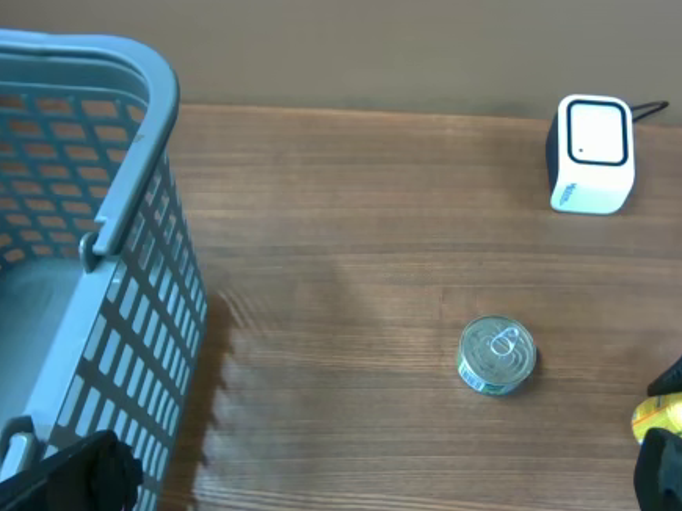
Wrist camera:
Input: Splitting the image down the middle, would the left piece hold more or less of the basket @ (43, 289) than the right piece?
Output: more
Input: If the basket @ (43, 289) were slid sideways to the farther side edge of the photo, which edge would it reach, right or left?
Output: right
